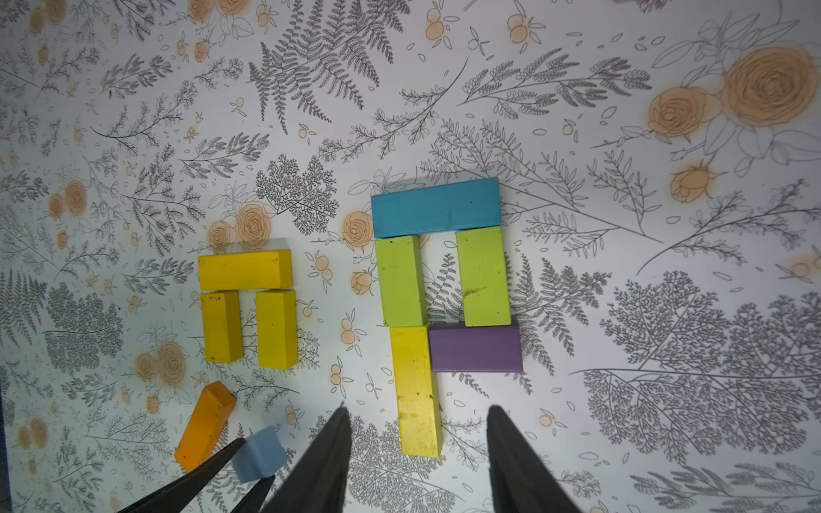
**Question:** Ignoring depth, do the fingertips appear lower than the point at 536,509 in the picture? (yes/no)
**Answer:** No.

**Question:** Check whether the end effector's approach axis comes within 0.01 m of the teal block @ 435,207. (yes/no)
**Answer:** no

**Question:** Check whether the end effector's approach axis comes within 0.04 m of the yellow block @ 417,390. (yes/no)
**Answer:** no

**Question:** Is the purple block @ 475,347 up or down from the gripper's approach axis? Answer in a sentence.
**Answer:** In the tool frame, pointing straight at the purple block @ 475,347 requires the gripper to move down.

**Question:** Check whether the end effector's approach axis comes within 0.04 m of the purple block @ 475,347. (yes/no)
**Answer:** no

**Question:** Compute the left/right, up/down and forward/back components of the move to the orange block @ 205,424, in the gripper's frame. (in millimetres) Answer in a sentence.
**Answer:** In the tool frame, the offset from the fingertips to the orange block @ 205,424 is 197 mm to the left, 162 mm down and 112 mm forward.

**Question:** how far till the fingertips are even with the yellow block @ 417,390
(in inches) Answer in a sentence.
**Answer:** In the gripper's forward direction, the gap from the tips to the yellow block @ 417,390 measures 3.2 in.

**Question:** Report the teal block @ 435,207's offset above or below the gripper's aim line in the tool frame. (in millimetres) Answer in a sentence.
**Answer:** The gripper's vertical error to the teal block @ 435,207, expressed in its own frame, is 30 mm up.

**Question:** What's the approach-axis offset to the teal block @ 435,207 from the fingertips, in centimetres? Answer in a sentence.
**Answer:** In the gripper's forward direction, the gap from the tips to the teal block @ 435,207 measures 12.5 cm.

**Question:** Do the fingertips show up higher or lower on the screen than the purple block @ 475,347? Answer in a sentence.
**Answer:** In the 2D image, the fingertips appear lower than the purple block @ 475,347.

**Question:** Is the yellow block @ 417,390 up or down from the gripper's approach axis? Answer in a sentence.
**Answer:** For pointing at the yellow block @ 417,390, the required vertical shift in the gripper frame is down.

